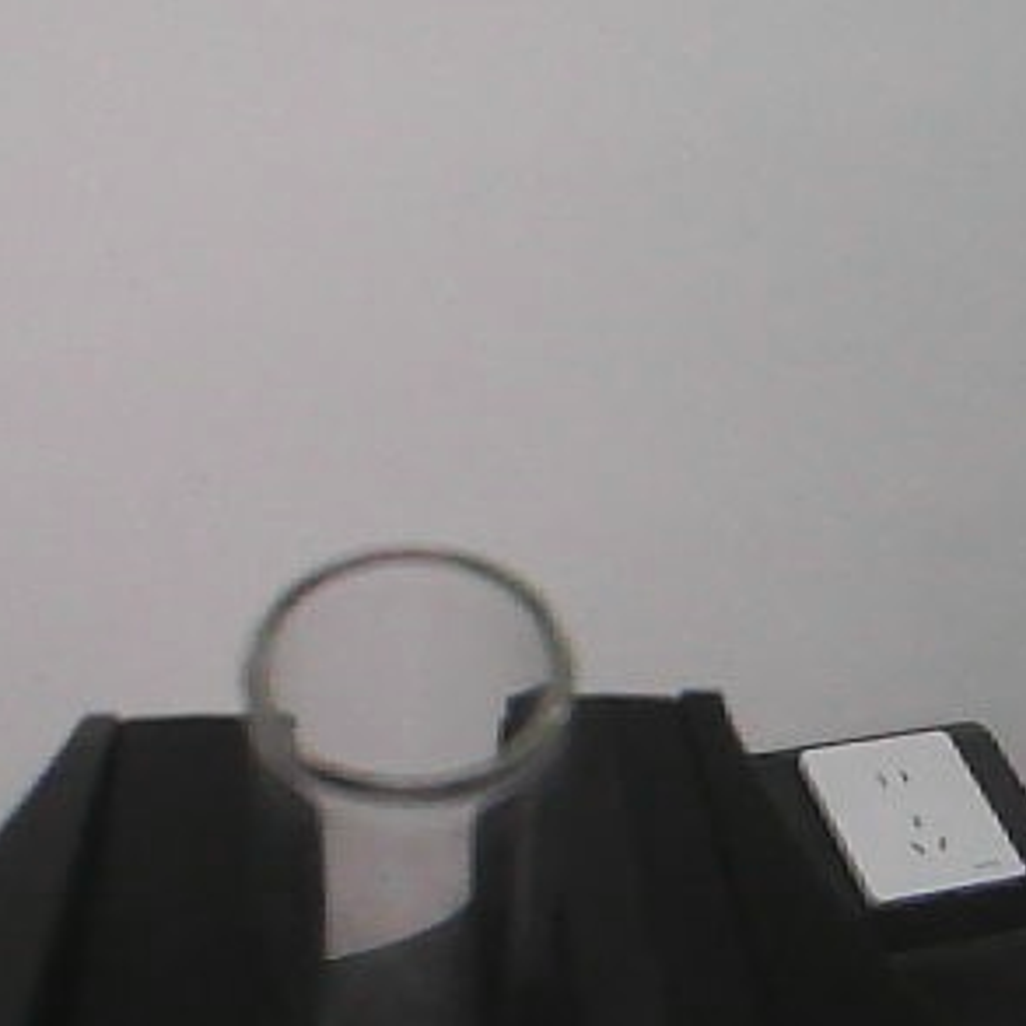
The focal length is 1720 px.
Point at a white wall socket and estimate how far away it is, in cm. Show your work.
Location: (908, 814)
Edge pixels: (874, 740), (949, 891)
Span in the image = sqrt((949 - 874)**2 + (891 - 740)**2) = 169 px
Real span ~ 8.2 cm
Distance from the camera = focal length * real span / span in the image = 1720 * 8.2 / 169 = 83.5 cm
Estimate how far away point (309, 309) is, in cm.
76.4
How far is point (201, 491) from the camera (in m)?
0.77
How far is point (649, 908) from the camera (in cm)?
9.5
